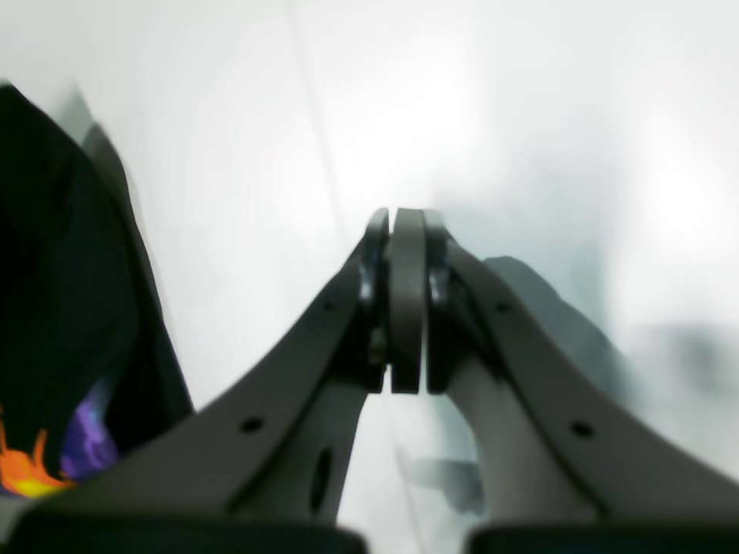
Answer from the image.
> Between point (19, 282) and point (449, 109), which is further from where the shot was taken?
point (19, 282)
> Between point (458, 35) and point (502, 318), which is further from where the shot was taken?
point (458, 35)
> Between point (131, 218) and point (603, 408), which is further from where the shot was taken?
point (131, 218)
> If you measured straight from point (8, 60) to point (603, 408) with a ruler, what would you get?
16.6 inches
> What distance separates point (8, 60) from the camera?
12.6 inches
